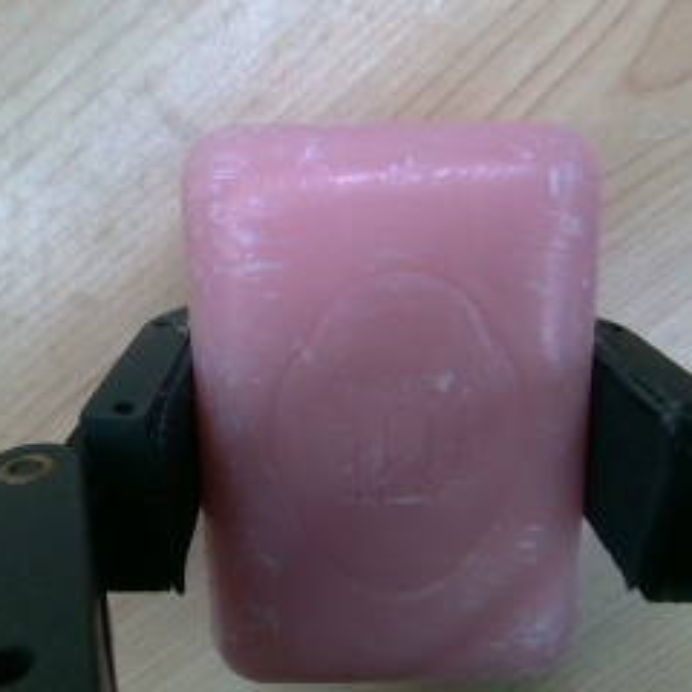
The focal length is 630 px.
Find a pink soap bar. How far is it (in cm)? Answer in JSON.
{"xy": [390, 240], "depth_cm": 7.2}
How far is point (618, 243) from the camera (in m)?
0.109
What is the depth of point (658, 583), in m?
0.074
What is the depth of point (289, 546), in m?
0.081
